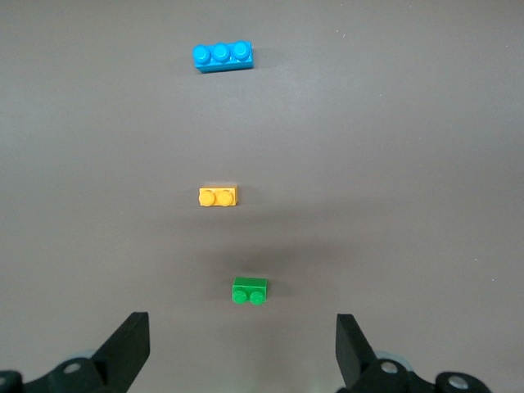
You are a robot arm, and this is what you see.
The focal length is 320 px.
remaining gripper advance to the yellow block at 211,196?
About 38.9 centimeters.

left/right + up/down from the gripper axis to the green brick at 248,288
Left by 2.0 centimeters, down by 13.7 centimeters.

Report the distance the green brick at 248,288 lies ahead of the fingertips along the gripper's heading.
About 40.9 centimeters.

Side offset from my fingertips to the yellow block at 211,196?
Left by 8.2 centimeters.

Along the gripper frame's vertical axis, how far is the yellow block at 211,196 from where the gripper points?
Up by 3.5 centimeters.

